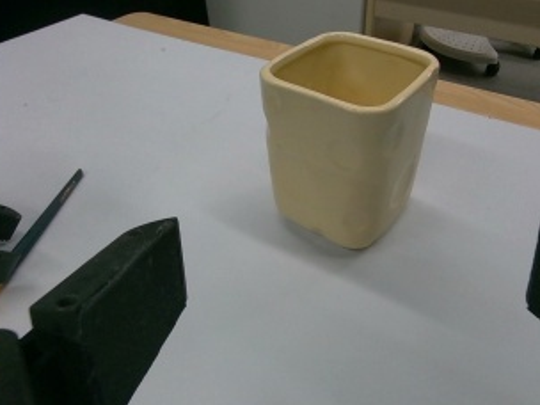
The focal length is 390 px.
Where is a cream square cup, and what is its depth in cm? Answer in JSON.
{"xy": [349, 137], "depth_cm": 19.0}
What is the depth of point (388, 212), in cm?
24.4
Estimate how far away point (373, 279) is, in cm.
24.2
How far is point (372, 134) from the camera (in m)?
0.187
